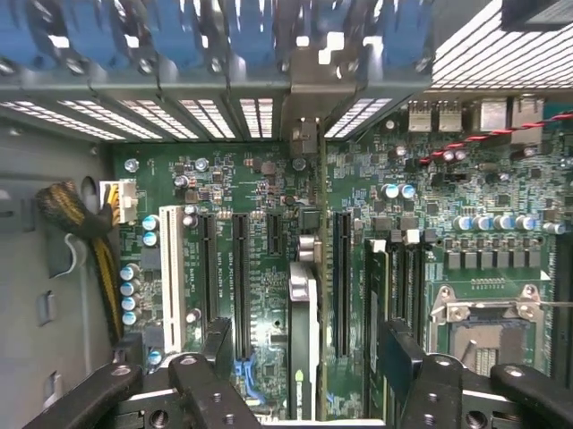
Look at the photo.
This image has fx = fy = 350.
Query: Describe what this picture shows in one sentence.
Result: A black two-fingered gripper reaches into an open computer case with a green circuit board, expansion slots, cables and a metal processor socket.
Query: distance from camera to the green motherboard at [268, 178]? [cm]
Result: 21.5
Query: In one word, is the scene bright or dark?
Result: Bright
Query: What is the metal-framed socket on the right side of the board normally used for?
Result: Holding a computer processor
Query: If I'm looking through this camera, how far away is the metal processor socket at [483, 313]? [cm]
Result: 22.4
